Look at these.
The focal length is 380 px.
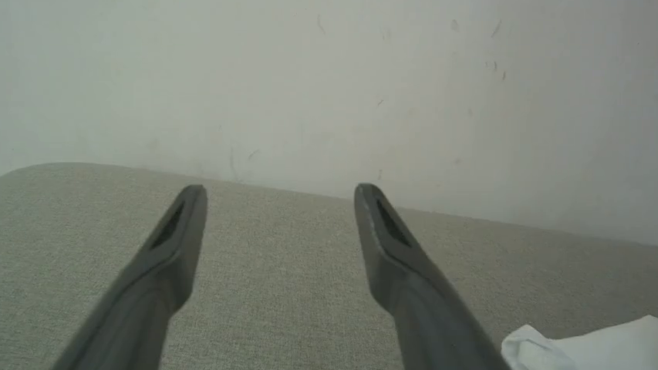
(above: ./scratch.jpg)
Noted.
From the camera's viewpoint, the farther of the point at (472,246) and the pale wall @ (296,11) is the pale wall @ (296,11).
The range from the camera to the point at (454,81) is 60.1 cm.
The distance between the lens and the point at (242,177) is 67.0 cm.
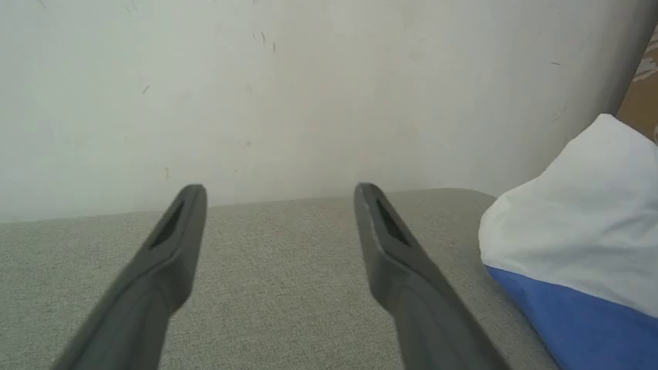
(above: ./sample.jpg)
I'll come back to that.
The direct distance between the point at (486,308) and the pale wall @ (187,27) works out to 46.8 cm.
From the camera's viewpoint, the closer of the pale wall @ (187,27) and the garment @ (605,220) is the garment.
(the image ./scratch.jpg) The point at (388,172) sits 67.4 cm from the camera.
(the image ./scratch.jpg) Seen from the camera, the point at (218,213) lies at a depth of 43.2 cm.
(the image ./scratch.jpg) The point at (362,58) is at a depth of 57.9 cm.
